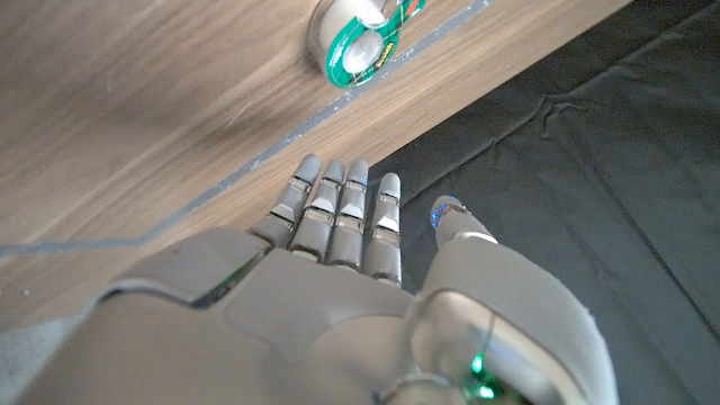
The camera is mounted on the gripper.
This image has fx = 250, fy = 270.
- In terms of distance to the camera, which is greater: the spot at (x=323, y=90) or the tape at pixel (x=358, y=45)?
= spot at (x=323, y=90)
- I want to know how far the spot at (x=457, y=27) is from the camera. (in millimeters) Just the number.
= 234
- Which one is farther, camera-wise: the spot at (x=163, y=81) or the spot at (x=527, y=37)?
= spot at (x=527, y=37)
- So how far is the tape at pixel (x=358, y=45) from the spot at (x=453, y=133) (millimeters)? Just the number.
= 391
- Depth estimate for the spot at (x=631, y=61), please. (in millimeters) Just the number.
= 447
- Estimate the distance between the camera and the spot at (x=453, y=133). (in millimeters) Just the number.
= 500
- Can you tell if the spot at (x=402, y=42) is more than 91 mm away from the camera?
= Yes
